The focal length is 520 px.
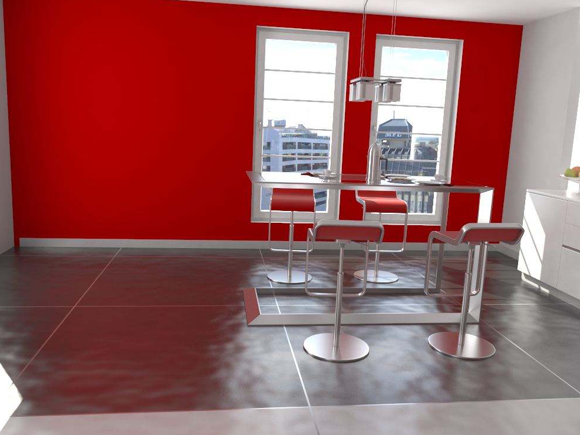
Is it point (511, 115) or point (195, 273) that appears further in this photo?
point (511, 115)

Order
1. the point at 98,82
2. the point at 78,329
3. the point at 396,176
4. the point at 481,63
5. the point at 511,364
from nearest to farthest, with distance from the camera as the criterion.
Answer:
1. the point at 511,364
2. the point at 78,329
3. the point at 396,176
4. the point at 98,82
5. the point at 481,63

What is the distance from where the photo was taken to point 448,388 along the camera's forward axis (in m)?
2.84

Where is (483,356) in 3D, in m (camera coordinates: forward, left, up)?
(3.24, -1.20, -0.86)

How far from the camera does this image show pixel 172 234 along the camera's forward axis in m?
5.75

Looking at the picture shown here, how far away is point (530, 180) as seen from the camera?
224 inches

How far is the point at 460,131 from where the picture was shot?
5.97 metres

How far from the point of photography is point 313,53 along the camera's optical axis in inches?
226

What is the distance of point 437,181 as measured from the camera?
388 cm

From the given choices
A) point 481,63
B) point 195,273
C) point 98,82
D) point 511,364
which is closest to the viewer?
point 511,364

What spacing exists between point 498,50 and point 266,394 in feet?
16.1

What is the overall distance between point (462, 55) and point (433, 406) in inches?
172

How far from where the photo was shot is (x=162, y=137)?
5.56 m

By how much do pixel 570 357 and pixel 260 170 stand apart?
142 inches

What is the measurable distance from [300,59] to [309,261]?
2.21 metres

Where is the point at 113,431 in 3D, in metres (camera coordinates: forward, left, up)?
(2.32, 0.78, -0.95)

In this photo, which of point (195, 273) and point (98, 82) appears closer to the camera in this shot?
point (195, 273)

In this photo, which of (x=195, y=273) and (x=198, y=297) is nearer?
(x=198, y=297)

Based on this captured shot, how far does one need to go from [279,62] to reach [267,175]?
7.56 ft

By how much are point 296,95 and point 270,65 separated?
1.43 feet

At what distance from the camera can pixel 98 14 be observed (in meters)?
5.27

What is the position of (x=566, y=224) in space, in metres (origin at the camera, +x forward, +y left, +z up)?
(4.36, -2.31, -0.06)

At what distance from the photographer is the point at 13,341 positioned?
3199 millimetres
